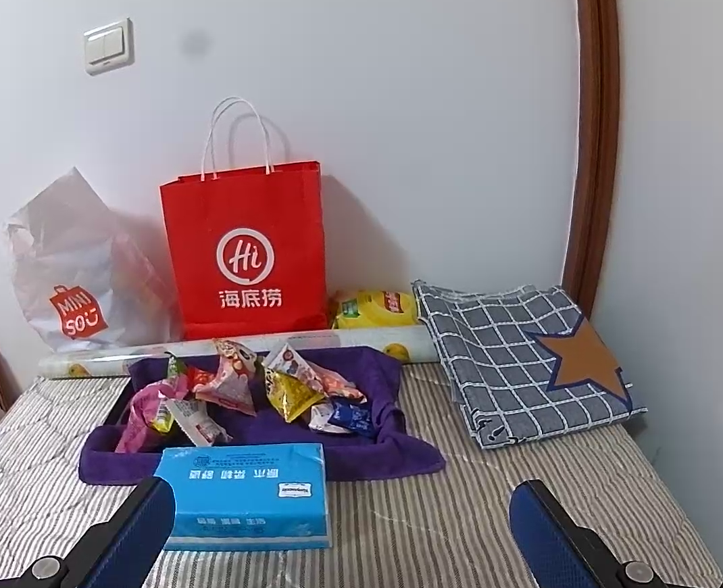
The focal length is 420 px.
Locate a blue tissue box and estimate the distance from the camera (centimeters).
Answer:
[247,493], 29.3 centimeters

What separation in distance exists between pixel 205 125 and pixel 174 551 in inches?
22.99

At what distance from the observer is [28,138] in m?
0.539

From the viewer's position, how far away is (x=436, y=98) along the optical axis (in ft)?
1.981

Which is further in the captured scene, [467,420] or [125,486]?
[467,420]

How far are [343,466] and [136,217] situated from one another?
541mm

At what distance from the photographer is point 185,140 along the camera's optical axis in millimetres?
593

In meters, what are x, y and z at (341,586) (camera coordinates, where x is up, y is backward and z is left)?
(-0.228, -0.269, 0.014)

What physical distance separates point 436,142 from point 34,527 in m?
0.749

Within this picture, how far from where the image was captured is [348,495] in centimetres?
36.3

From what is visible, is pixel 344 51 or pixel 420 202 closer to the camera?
pixel 344 51

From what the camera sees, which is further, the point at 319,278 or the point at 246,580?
the point at 319,278

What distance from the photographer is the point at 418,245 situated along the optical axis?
70.3 cm

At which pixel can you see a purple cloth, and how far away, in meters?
(382, 446), 0.379 meters

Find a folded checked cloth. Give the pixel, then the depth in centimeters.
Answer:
(524, 358), 54.0 centimeters

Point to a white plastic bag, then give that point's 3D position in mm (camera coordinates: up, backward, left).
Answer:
[65,270], at (52, -493, 424)

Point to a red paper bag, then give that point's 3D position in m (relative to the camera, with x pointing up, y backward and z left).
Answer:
(244, 250), at (0.064, -0.569, 0.163)

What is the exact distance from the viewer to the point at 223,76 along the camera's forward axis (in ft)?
1.835

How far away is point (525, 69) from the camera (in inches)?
23.04

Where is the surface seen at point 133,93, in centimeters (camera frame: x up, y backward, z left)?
(34.2, -54.8, 35.6)

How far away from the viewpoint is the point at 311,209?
0.547 meters

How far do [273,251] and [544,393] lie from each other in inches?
15.98
